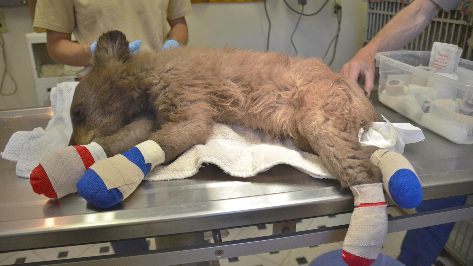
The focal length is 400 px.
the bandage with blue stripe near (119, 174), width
0.088 m

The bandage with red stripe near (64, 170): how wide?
0.098 m

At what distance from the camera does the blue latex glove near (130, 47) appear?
1.267 m

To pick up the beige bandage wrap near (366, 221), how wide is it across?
0.075 m

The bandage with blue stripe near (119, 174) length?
0.194 m

